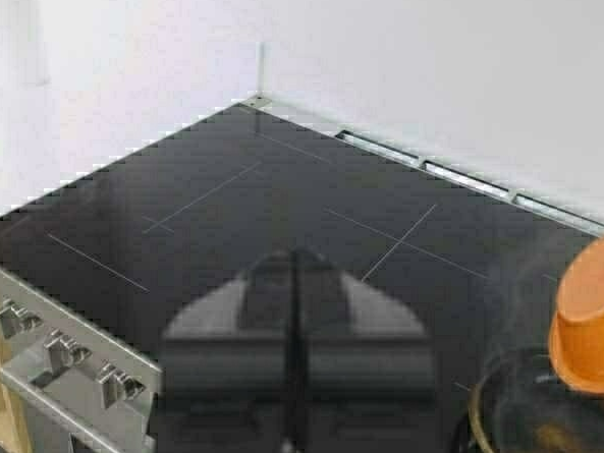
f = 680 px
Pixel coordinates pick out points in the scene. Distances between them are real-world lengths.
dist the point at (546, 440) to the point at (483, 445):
90 millimetres.
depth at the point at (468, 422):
658 millimetres.
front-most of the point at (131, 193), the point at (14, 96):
The point at (131, 193).
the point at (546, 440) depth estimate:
635 millimetres.
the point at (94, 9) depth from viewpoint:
1437 millimetres.
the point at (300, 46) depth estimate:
1185 millimetres.
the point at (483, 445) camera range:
585 millimetres.
